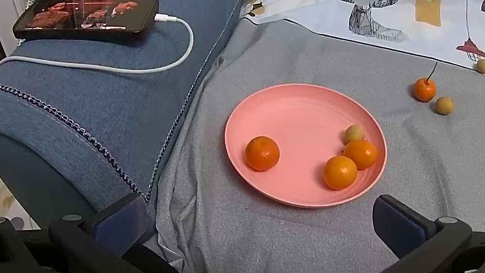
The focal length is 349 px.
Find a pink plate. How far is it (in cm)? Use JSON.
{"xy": [295, 105], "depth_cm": 48.8}
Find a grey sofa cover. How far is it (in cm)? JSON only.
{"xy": [318, 53], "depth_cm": 59.9}
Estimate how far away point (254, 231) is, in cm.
35.1
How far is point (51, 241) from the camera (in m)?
0.08
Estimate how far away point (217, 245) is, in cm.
33.5
